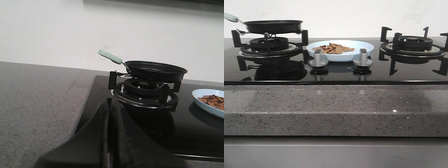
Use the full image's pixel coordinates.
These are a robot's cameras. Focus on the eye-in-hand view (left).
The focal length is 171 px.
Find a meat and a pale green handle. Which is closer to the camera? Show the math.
Meat: pixel (212, 100), depth ~ 46.4 cm
Pale green handle: pixel (110, 56), depth ~ 41.2 cm
Depths: 41.2 < 46.4
Closer: pale green handle
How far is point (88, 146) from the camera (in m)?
0.065
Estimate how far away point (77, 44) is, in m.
0.726
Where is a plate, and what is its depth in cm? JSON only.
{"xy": [199, 94], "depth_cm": 52.2}
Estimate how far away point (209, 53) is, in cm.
73.1
